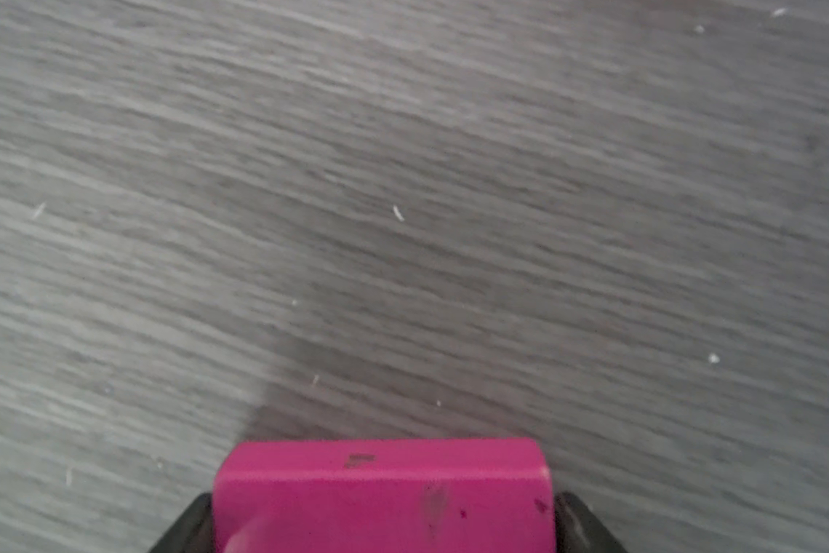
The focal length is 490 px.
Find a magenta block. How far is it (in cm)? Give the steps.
Location: (373, 538)
Edge pixels: (216, 544), (554, 541)
Apparent size = sqrt((554 - 216)**2 + (544 - 541)**2) = 338 px
Real size ~ 5.6 cm
Depth = focal length * real size / apparent size = 490 * 5.6 / 338 = 8.1 cm
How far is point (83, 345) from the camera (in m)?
0.10
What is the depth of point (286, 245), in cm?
9.9
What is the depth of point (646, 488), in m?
0.09
